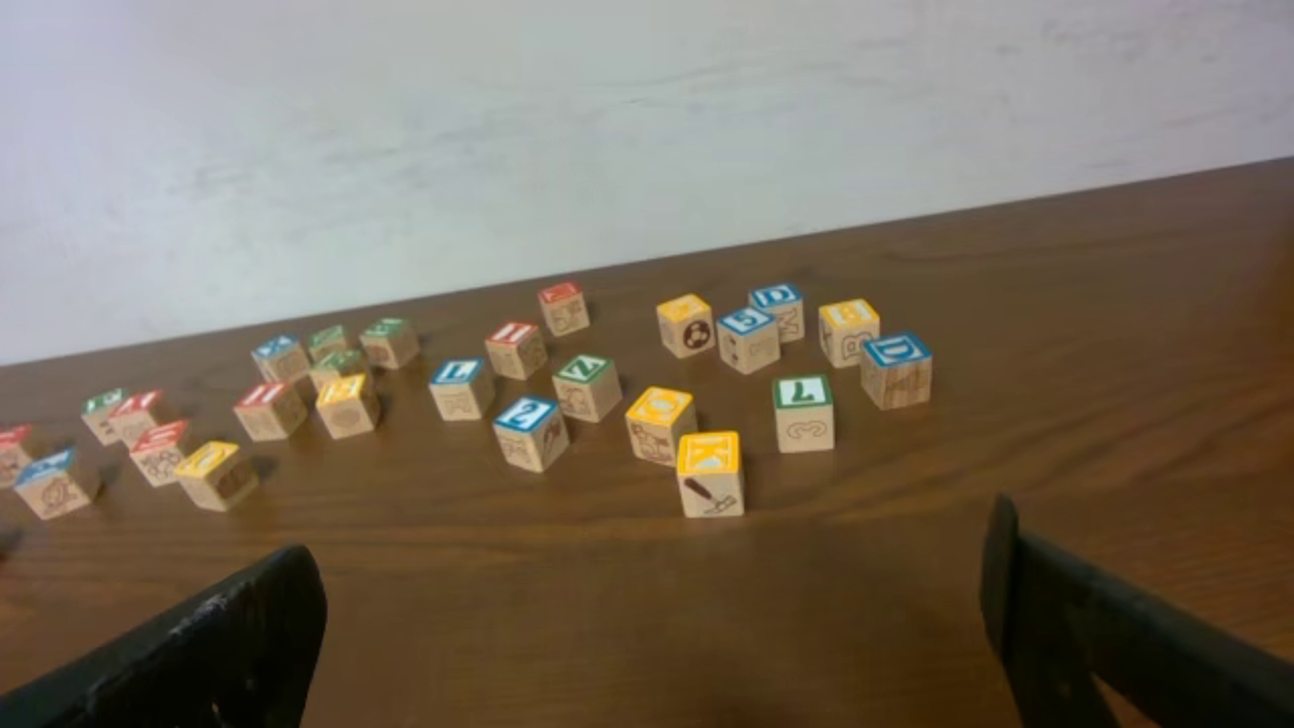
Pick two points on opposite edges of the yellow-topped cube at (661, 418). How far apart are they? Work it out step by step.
Physical size ≈ 4.3 cm
Endpoints: (638, 456), (678, 393)
Size in pixels = √((678 - 638)² + (456 - 393)²) = 75 px
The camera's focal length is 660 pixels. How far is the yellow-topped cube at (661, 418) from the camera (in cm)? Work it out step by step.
Depth = focal length × physical size / size in pixels = 660 × 4.3 / 75 = 37.8 cm
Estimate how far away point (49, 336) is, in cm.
67.6
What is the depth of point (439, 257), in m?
0.62
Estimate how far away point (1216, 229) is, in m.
0.48
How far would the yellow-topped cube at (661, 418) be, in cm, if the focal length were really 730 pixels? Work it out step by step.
Depth = focal length × physical size / size in pixels = 730 × 4.3 / 75 = 41.9 cm
